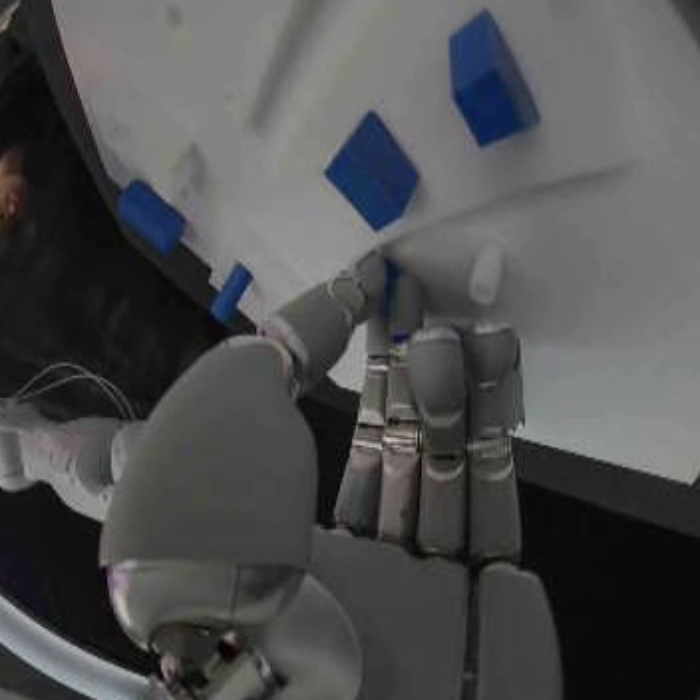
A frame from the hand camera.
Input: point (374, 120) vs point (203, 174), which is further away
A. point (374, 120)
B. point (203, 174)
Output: B. point (203, 174)
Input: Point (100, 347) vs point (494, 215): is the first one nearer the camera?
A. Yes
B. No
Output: B. No
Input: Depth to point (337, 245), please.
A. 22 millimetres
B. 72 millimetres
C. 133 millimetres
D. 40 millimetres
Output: C. 133 millimetres
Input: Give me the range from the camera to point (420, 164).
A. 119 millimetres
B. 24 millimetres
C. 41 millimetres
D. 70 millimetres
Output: D. 70 millimetres
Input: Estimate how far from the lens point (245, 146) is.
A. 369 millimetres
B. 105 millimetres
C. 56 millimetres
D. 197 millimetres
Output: B. 105 millimetres
